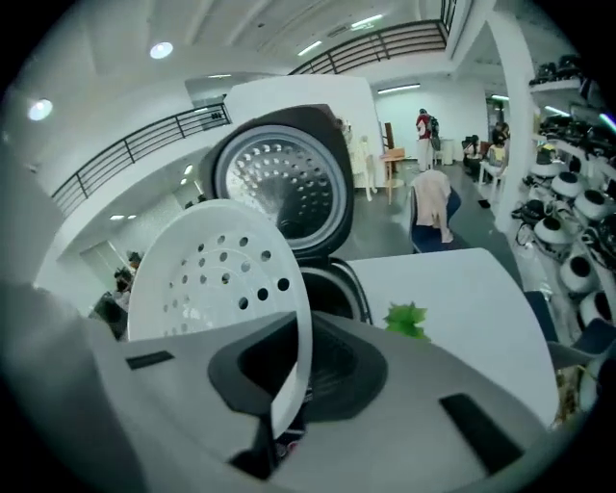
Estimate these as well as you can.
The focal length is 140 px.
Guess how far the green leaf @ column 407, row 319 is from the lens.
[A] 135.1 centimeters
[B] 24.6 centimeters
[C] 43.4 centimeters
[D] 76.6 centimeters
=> B
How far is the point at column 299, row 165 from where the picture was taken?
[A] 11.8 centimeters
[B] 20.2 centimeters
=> B
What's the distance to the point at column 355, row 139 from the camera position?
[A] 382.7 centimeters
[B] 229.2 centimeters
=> B
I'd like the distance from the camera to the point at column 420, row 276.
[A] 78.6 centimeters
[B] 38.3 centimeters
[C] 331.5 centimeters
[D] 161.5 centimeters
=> B
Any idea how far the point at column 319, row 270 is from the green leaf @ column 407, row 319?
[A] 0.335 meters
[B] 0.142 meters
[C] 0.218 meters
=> C
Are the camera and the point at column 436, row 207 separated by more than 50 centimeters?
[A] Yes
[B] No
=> A
